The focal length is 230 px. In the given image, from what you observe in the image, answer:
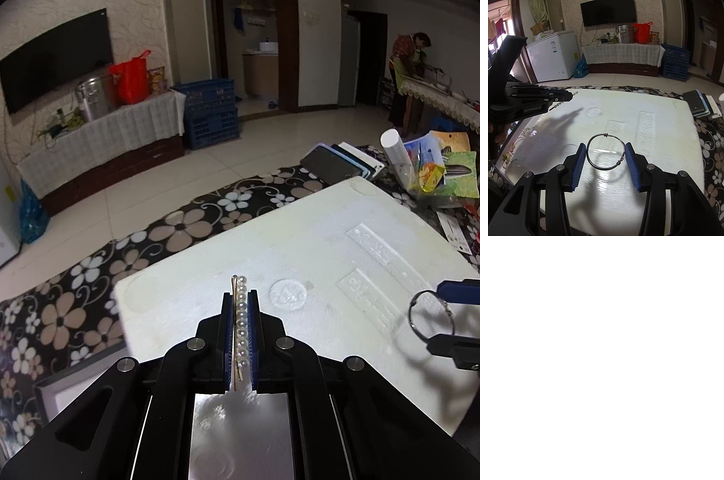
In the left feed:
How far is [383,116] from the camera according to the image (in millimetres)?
2564

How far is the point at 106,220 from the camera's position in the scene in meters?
1.124

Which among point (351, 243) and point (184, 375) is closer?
point (184, 375)

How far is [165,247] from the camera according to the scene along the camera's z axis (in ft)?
1.145

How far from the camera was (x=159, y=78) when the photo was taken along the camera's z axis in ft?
3.864

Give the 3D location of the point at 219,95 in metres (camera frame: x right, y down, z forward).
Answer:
(-0.156, -1.073, 1.441)

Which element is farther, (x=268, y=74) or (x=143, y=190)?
(x=268, y=74)

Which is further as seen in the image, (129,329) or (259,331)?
(129,329)

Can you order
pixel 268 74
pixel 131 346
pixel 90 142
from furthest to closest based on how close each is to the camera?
1. pixel 268 74
2. pixel 90 142
3. pixel 131 346

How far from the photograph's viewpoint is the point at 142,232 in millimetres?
378

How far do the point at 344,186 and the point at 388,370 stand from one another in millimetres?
228

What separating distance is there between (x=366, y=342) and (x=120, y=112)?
1.530 metres

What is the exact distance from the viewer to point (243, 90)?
2862mm

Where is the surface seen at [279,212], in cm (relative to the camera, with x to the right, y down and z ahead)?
(4.2, -2.9, 24.0)

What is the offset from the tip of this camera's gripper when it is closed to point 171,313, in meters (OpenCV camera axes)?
(-0.054, 0.020, 0.036)

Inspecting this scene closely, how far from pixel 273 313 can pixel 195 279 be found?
71 millimetres

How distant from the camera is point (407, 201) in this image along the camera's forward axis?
40.1cm

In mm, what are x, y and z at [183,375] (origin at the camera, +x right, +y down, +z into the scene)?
(-18, 43, 61)

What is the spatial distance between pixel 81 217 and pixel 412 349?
154.2cm

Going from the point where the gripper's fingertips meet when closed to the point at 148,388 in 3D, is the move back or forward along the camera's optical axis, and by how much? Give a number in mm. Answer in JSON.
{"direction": "back", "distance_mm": 67}

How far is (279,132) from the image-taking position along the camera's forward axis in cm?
185.0

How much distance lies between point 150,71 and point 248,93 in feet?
7.100

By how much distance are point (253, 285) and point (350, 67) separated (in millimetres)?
3495

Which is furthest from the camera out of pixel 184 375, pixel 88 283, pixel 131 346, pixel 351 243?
pixel 88 283

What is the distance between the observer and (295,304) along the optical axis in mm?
165

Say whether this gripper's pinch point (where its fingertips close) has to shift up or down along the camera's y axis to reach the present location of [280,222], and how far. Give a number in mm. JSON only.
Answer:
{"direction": "up", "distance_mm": 55}

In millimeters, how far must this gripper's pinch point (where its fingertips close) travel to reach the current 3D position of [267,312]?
41
